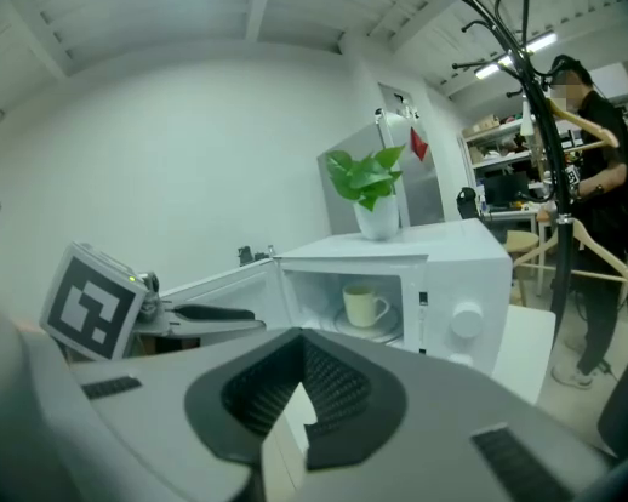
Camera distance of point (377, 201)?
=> 33.2 centimetres
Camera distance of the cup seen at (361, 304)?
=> 40.5 centimetres
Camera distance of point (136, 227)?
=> 75.2 centimetres
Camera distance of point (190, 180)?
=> 86.0 centimetres
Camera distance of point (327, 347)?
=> 8.8 centimetres
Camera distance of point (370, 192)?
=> 31.3 centimetres
